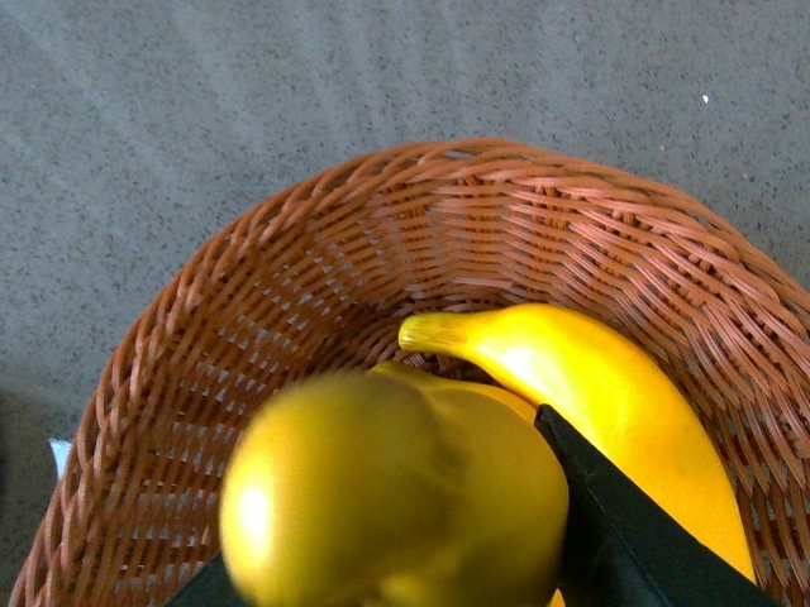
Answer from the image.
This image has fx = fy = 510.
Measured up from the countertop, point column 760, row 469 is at 0.04 m.
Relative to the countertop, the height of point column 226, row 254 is 0.07 m.
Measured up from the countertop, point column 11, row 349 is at 0.00 m.
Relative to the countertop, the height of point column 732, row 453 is 0.03 m.
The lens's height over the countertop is 0.21 m.
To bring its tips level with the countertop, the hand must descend 0.11 m.
